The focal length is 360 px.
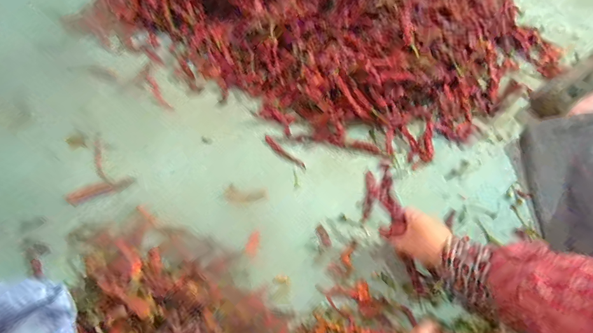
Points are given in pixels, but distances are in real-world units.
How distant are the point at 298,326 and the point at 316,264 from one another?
0.092 m

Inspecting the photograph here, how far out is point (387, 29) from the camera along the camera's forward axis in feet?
2.266

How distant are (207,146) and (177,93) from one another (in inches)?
5.89

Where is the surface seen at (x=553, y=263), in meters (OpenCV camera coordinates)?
(0.236, 0.089, 0.328)

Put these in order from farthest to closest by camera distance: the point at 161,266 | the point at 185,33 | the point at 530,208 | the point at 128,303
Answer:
the point at 185,33 → the point at 530,208 → the point at 161,266 → the point at 128,303

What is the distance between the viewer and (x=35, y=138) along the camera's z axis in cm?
64.7

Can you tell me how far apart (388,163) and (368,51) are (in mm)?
223

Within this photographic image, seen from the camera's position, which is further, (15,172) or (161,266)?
(15,172)

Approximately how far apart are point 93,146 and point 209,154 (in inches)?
8.32

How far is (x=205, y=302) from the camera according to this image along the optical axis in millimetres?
478

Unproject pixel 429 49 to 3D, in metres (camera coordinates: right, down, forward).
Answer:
(0.253, -0.222, 0.683)

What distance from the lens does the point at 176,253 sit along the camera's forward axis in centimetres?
51.7

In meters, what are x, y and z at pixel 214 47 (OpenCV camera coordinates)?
(-0.174, -0.253, 0.763)

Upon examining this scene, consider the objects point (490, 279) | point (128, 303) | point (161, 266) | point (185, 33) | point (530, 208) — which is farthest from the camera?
point (185, 33)

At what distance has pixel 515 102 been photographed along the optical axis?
696mm

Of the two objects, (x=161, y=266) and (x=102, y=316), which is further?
(x=161, y=266)

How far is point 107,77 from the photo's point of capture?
739 mm

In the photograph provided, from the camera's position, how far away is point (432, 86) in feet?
2.185

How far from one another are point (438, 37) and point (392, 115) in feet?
0.647

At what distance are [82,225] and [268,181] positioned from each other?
0.298 metres

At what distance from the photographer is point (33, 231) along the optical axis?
545mm

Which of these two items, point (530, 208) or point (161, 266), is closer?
point (161, 266)

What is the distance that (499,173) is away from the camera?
61.5 centimetres
